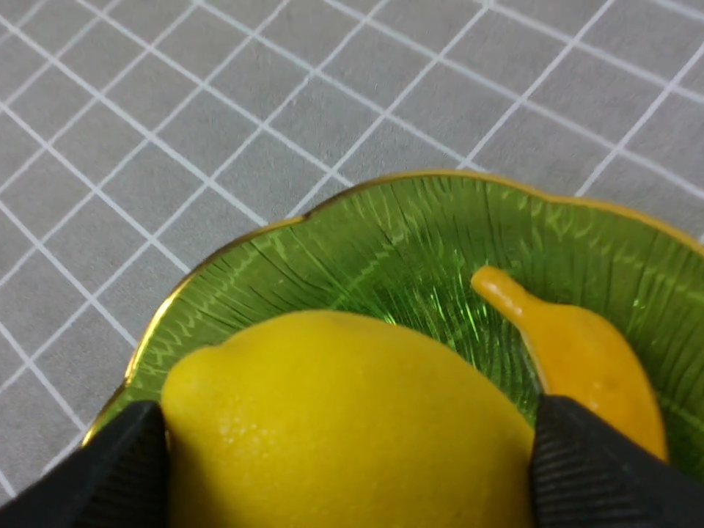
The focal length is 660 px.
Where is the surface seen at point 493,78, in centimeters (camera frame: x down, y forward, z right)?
(-8.5, 31.0, 6.5)

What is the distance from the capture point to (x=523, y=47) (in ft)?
1.040

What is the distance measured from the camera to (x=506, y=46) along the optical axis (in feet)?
1.045

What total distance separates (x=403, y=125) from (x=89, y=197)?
14.9 cm

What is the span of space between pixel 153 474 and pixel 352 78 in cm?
25.2

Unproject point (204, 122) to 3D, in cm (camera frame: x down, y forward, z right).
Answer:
(-6.8, 31.6, -7.1)

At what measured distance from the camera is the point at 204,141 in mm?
311

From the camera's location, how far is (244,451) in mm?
99

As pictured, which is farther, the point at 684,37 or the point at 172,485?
the point at 684,37

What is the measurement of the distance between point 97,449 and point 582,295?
18.3 cm

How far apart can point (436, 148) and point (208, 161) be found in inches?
4.09

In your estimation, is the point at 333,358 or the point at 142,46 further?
the point at 142,46

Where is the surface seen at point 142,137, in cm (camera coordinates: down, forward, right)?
(-6.1, 31.6, -10.1)

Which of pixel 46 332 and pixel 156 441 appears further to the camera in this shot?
pixel 46 332

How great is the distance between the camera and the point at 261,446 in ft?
0.322

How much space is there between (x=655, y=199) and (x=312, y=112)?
0.496 feet

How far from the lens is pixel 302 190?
292 millimetres

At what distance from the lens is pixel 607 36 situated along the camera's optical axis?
31.5 centimetres

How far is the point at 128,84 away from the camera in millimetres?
333

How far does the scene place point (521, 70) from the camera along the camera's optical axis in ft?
1.021

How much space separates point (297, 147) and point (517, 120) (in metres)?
0.098
